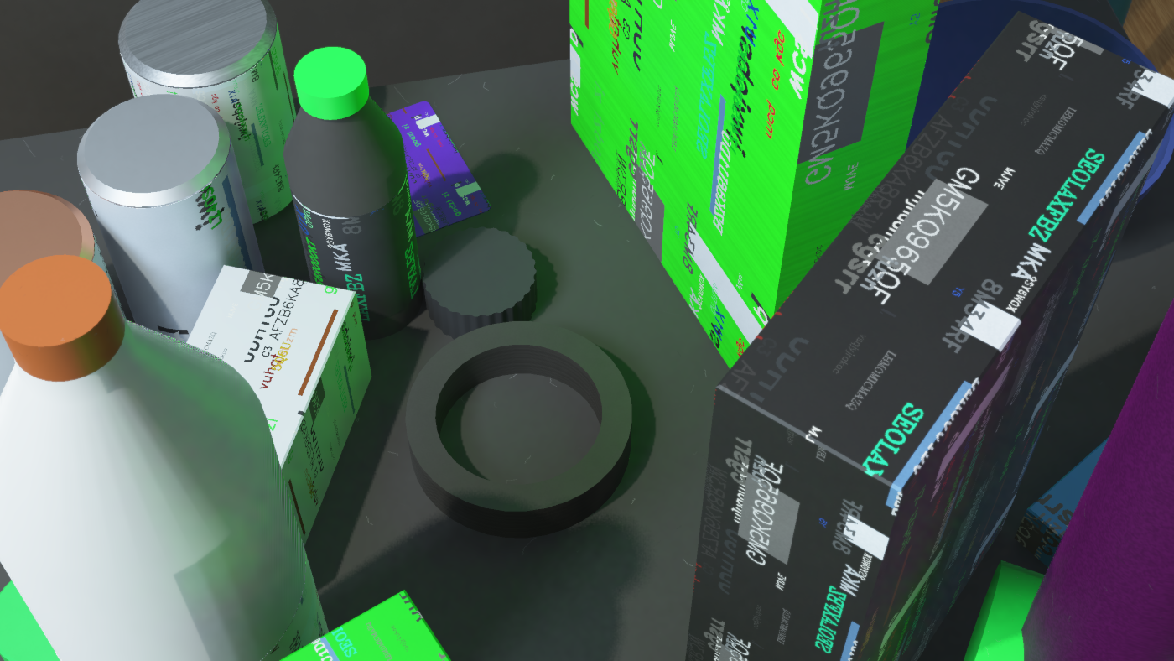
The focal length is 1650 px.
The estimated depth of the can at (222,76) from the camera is 76 cm.
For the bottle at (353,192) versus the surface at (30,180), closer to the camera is the bottle at (353,192).
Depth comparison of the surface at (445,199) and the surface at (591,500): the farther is the surface at (445,199).
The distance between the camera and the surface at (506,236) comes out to 81 cm.
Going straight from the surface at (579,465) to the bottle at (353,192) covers 16 cm.
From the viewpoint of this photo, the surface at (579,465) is 73 cm away.
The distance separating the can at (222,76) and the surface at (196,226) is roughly 8 cm.
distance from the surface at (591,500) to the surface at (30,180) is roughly 36 cm
